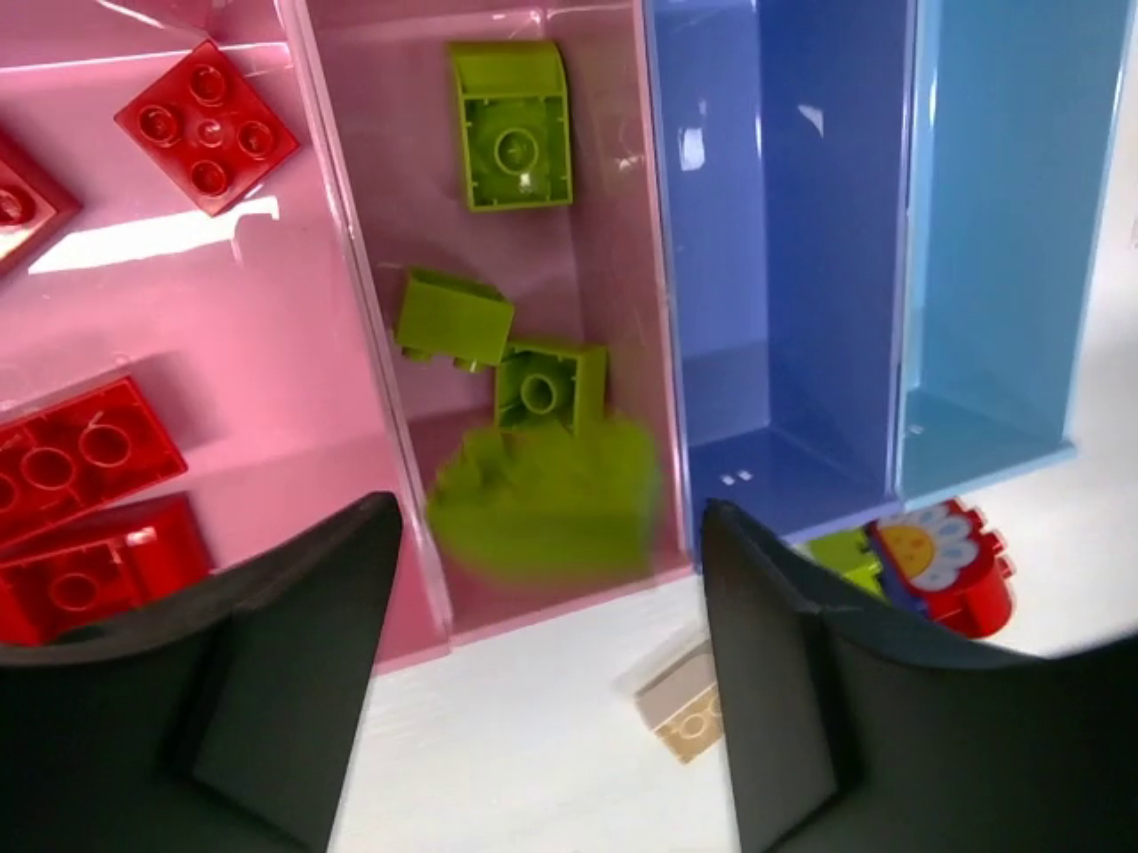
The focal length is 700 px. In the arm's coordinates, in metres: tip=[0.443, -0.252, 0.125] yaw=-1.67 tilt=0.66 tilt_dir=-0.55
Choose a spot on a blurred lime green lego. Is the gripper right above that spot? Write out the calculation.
Blurred lime green lego: at (543, 496)
Spot straight below the gripper: (458, 396)
Offset right in the picture ≈ 0.016 m
Offset up in the picture ≈ -0.019 m
Picture right, in the arm's axes = (cos(yaw), sin(yaw)) = (cos(-1.67), sin(-1.67)) = (-0.099, -0.995)
Picture up, in the arm's axes = (-sin(yaw), cos(yaw)) = (0.995, -0.099)
Move = offset right · picture right + offset up · picture up = 0.016 · (-0.099, -0.995) + (-0.019) · (0.995, -0.099) = (-0.020, -0.014) m
Target = tip + move = (0.443, -0.252) + (-0.020, -0.014) = (0.423, -0.266) m
Distance to move = √((-0.020)² + (-0.014)²) = 0.024 m
Lined up (within 0.02 m)? 0.024 ≥ 0.02, so no
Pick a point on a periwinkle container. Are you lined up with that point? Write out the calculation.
Periwinkle container: at (783, 233)
Spot straight below the gripper: (458, 396)
Offset right in the picture ≈ 0.116 m
Offset up in the picture ≈ 0.056 m
Picture right, in the arm's axes = (cos(yaw), sin(yaw)) = (cos(-1.67), sin(-1.67)) = (-0.099, -0.995)
Picture up, in the arm's axes = (-sin(yaw), cos(yaw)) = (0.995, -0.099)
Move = offset right · picture right + offset up · picture up = 0.116 · (-0.099, -0.995) + 0.056 · (0.995, -0.099) = (0.044, -0.121) m
Target = tip + move = (0.443, -0.252) + (0.044, -0.121) = (0.487, -0.373) m
Distance to move = √(0.044² + (-0.121)²) = 0.129 m
Lined up (within 0.02 m)? 0.129 ≥ 0.02, so no
